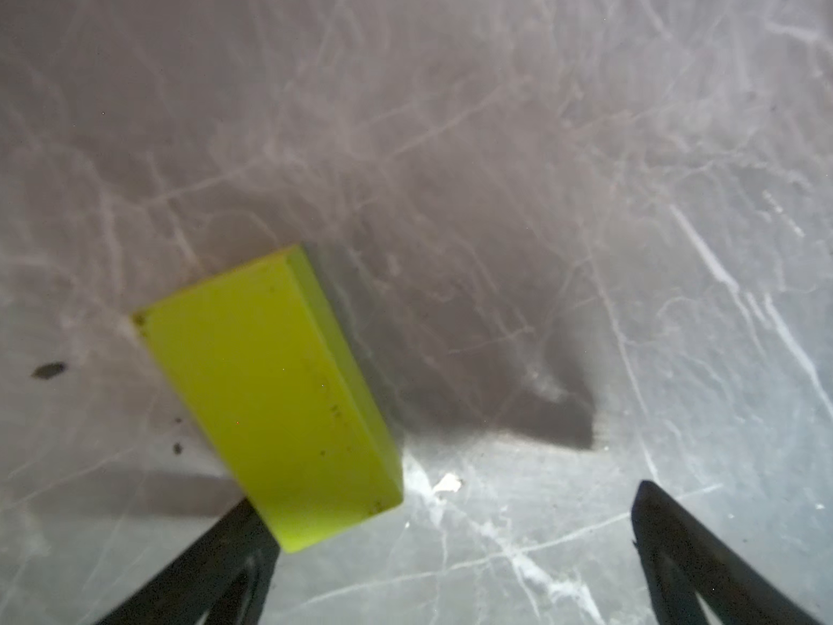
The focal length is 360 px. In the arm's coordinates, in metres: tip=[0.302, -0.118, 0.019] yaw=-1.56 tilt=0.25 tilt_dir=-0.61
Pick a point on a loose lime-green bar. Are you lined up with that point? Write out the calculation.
Loose lime-green bar: at (275, 393)
Where the gripper would land: (450, 478)
Gap right in the picture ≈ -0.038 m
Gap up in the picture ≈ 0.036 m
Picture right, in the arm's axes = (cos(yaw), sin(yaw)) = (cos(-1.56), sin(-1.56)) = (0.011, -1.000)
Picture up, in the arm's axes = (-sin(yaw), cos(yaw)) = (1.000, 0.011)
Move = gap right × picture right + gap up × picture up = -0.038 × (0.011, -1.000) + 0.036 × (1.000, 0.011) = (0.036, 0.038) m
Goal = tip + move = (0.302, -0.118) + (0.036, 0.038) = (0.338, -0.080) m
Length of the move = √(0.036² + 0.038²) = 0.052 m
Lined up (within 0.02 m)? 0.052 ≥ 0.02, so no
